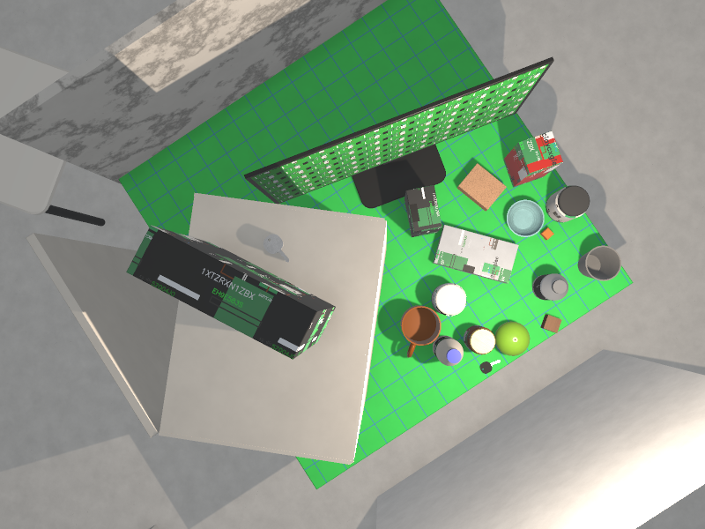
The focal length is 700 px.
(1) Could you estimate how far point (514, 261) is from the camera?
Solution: approximately 1.66 m
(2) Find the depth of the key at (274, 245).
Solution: approximately 1.01 m
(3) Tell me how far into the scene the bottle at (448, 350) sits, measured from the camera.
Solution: approximately 1.49 m
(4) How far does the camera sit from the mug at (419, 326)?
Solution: approximately 1.70 m
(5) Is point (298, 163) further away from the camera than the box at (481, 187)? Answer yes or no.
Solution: no
